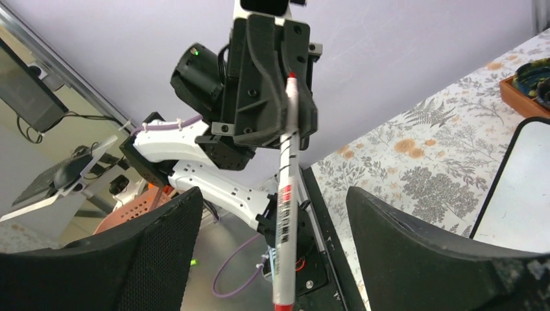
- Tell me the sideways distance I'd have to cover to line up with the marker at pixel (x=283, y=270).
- 4 mm to the right
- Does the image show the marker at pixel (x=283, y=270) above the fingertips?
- no
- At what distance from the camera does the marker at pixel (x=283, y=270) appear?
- 142 mm
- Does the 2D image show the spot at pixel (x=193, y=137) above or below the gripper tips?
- above
